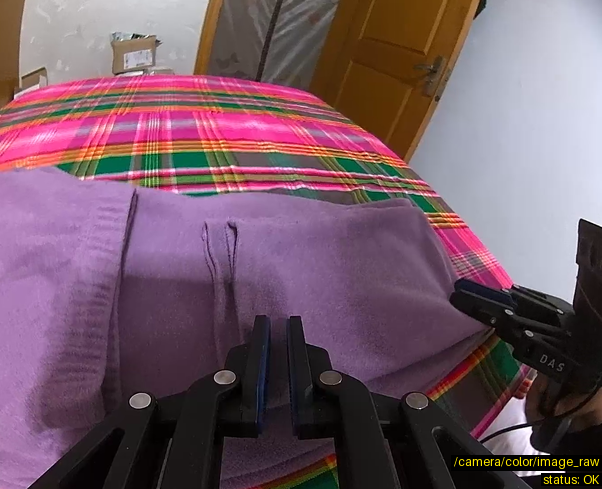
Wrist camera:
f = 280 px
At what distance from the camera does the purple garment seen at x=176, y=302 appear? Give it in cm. 12.6
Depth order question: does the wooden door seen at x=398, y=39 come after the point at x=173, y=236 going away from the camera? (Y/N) Y
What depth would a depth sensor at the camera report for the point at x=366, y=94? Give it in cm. 122.2
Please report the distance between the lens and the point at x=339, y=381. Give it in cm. 7.4
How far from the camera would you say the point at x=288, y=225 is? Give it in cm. 18.0
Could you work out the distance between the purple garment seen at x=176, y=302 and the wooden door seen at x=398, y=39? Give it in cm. 139.6
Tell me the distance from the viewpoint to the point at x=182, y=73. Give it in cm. 106.3
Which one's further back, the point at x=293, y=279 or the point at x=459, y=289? point at x=459, y=289
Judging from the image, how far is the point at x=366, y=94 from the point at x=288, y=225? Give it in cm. 132.8
